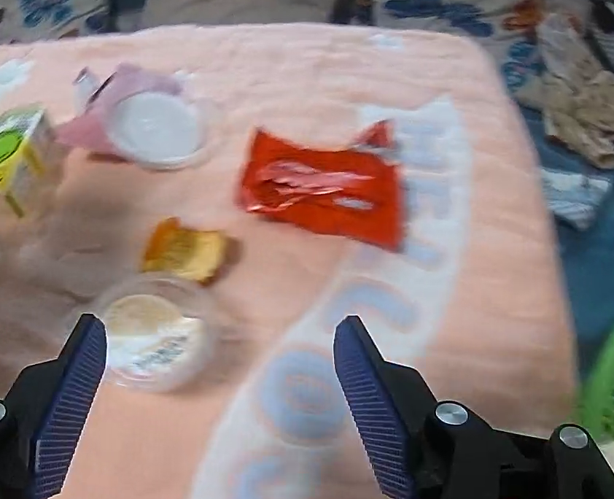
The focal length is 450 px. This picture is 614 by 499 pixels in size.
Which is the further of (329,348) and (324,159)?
(324,159)

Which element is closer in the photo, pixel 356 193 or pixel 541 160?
pixel 356 193

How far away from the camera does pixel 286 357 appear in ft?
0.788

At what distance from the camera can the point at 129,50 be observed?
451 millimetres

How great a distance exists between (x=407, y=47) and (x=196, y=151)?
26.2 cm

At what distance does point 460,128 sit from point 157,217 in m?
0.255

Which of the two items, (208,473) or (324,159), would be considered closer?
(208,473)

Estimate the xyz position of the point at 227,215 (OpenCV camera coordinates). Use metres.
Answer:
(-0.053, -0.023, 0.298)

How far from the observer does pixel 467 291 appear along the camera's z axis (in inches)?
10.37

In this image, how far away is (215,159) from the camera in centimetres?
33.3

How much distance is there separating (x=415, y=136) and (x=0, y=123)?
352 millimetres

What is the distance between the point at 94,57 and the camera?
452 mm

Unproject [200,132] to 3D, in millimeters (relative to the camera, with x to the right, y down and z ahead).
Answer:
(-85, -95, 350)

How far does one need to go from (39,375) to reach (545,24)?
1107mm

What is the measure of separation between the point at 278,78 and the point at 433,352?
0.287m

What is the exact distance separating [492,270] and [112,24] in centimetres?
127.8

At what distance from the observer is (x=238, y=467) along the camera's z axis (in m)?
0.203

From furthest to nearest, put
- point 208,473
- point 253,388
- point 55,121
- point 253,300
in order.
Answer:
point 55,121, point 253,300, point 253,388, point 208,473

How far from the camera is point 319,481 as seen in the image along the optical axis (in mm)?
199

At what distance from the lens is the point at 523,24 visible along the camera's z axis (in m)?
0.860

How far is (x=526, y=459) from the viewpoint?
0.076 m

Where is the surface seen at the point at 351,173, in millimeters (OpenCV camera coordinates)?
(29, -49, 288)

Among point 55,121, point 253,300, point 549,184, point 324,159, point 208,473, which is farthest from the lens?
point 549,184
